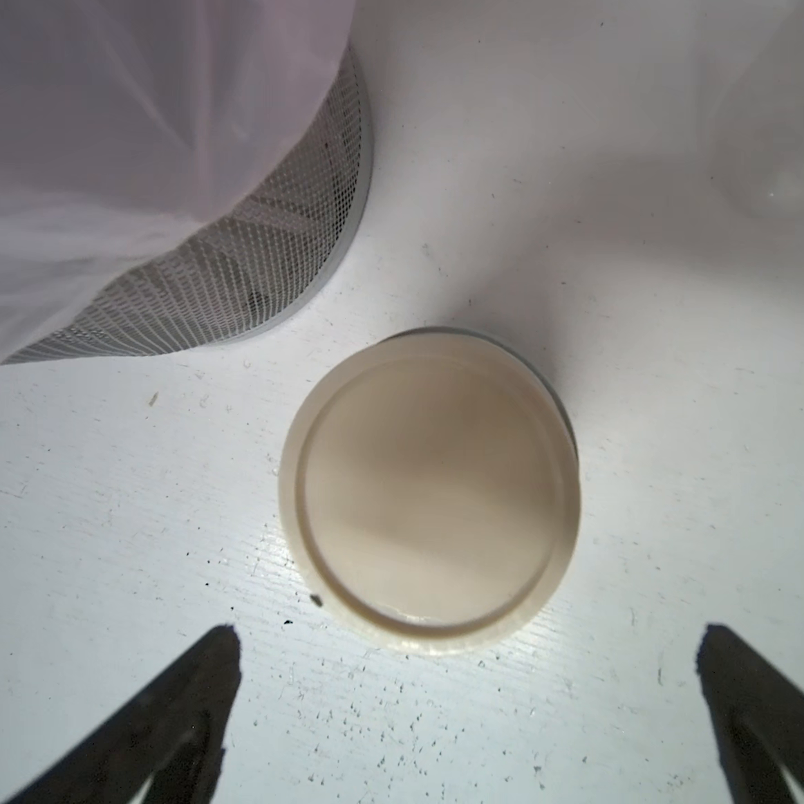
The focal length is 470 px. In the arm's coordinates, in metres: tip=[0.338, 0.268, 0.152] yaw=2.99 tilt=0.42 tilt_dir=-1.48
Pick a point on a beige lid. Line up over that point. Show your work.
Beige lid: pixel (428, 488)
Going straight down, the gripper lands at: (479, 582)
Offset right in the picture ~ -0.013 m
Offset up in the picture ~ 0.023 m
Picture right, in the arm's axes = (cos(yaw), sin(yaw)) = (cos(2.99), sin(2.99)) = (-0.989, 0.151)
Picture up, in the arm's axes = (-sin(yaw), cos(yaw)) = (-0.151, -0.989)
Move = offset right * picture right + offset up * picture up = -0.013 * (-0.989, 0.151) + 0.023 * (-0.151, -0.989) = (0.009, -0.025) m
Target = tip + move = (0.338, 0.268) + (0.009, -0.025) = (0.347, 0.243) m
Distance to move = sqrt(0.009**2 + (-0.025)**2) = 0.027 m
Lined up already (within 0.02 m)? 0.027 >= 0.02, so no
